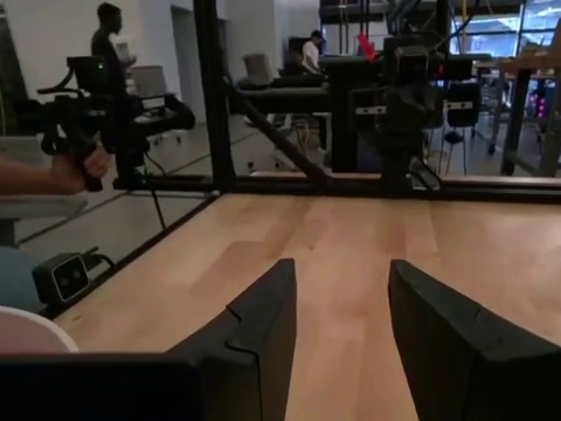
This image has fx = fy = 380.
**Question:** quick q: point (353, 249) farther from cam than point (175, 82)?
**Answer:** Nope.

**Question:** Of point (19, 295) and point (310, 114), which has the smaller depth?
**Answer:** Point (19, 295).

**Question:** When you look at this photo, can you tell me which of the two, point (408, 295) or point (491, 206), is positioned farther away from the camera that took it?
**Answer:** Point (491, 206).

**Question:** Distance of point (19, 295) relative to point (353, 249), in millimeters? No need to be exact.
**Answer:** 559 mm.

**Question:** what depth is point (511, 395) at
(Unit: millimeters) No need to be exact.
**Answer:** 48 mm.

